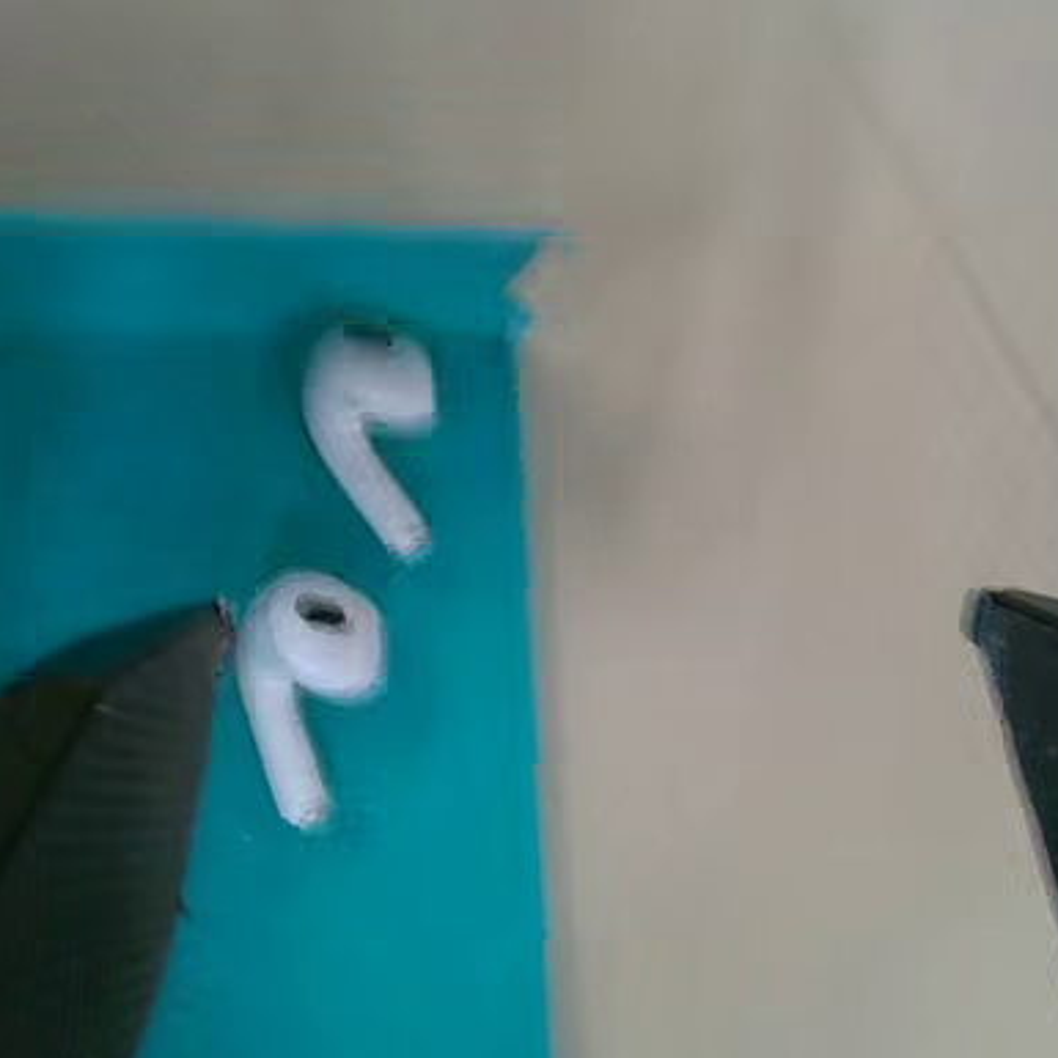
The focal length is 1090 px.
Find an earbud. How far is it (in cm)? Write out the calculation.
Location: (278, 669)
Endpoints: (311, 572), (311, 828)
Apparent size = 828 - 572 = 256 px
True size ~ 3.7 cm
Depth = focal length * true size / apparent size = 1090 * 3.7 / 256 = 15.8 cm
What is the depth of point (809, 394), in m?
0.20
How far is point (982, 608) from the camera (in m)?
0.10
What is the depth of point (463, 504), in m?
0.18
